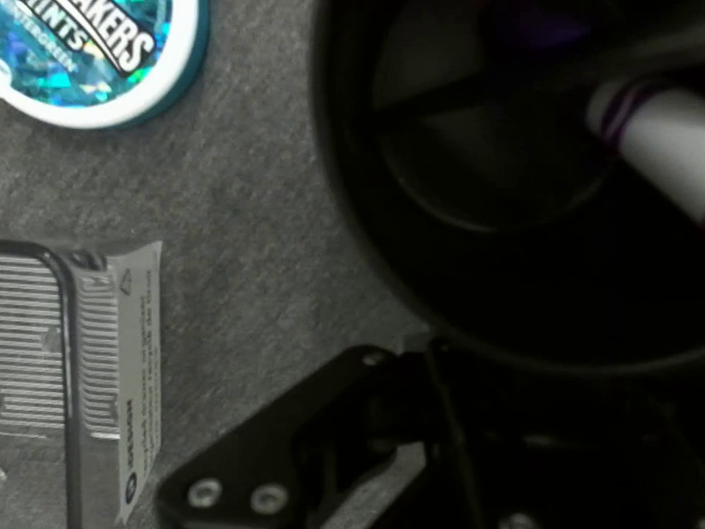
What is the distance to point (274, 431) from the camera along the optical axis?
0.318ft

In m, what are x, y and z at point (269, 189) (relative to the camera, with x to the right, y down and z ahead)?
(-0.030, -0.027, 0.200)

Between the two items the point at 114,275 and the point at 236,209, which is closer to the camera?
the point at 114,275

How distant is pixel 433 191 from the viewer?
159 mm

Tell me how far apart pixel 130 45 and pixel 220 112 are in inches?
1.37

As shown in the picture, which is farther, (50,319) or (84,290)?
(50,319)

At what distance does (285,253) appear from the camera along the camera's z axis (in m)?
0.20

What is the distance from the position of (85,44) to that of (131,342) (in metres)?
0.09

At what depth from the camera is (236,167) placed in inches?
7.87

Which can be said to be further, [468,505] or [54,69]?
[54,69]

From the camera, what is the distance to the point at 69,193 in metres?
0.20

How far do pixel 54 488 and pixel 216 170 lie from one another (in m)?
0.15

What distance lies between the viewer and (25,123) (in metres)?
0.20

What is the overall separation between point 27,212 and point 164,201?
0.162 ft

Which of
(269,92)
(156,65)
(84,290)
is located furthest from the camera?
(269,92)

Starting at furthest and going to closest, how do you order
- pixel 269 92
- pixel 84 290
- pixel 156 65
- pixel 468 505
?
pixel 269 92
pixel 156 65
pixel 84 290
pixel 468 505

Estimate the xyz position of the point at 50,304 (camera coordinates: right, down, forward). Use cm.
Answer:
(-11.2, 1.5, 21.0)

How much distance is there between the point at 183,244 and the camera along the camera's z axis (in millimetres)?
206

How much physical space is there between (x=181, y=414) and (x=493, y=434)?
6.37 inches

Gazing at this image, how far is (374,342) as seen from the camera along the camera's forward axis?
208 millimetres

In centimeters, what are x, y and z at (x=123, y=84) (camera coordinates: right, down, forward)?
(-7.1, -5.7, 17.5)

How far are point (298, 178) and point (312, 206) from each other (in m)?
0.01

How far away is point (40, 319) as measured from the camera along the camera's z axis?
211 millimetres
